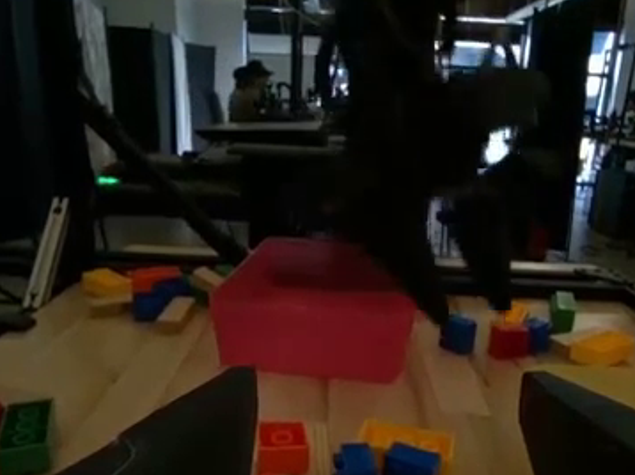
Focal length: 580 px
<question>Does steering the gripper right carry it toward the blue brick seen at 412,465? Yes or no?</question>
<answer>yes</answer>
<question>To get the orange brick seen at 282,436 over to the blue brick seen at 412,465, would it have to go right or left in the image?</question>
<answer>right</answer>
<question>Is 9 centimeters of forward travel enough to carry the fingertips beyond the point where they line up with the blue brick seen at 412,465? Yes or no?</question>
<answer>no</answer>
